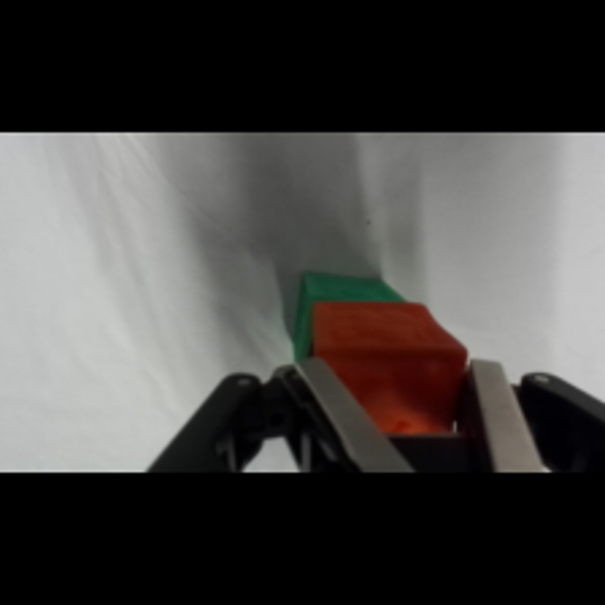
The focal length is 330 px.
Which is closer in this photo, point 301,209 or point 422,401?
point 422,401

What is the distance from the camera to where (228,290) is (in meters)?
0.221

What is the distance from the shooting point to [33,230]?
0.202 meters

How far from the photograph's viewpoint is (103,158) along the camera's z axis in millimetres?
193

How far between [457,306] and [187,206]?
0.645ft

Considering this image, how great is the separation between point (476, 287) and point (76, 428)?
0.311 metres

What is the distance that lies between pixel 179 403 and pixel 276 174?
178 mm

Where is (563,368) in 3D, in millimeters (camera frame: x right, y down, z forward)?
(205, 49, 258)

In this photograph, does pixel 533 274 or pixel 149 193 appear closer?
pixel 149 193

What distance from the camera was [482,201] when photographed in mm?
215

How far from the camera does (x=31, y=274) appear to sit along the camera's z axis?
0.687 ft

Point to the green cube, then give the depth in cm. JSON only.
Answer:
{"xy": [338, 293], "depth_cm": 18.8}

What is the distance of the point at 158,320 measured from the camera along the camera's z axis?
224 mm

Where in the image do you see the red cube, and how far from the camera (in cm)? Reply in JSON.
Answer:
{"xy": [390, 365], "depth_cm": 11.9}

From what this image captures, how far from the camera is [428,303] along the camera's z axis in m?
0.234

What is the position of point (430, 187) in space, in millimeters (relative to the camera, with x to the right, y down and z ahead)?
(82, -77, 210)

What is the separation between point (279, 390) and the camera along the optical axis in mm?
110

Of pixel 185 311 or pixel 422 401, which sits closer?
pixel 422 401

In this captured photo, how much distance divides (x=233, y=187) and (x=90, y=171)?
0.084 metres
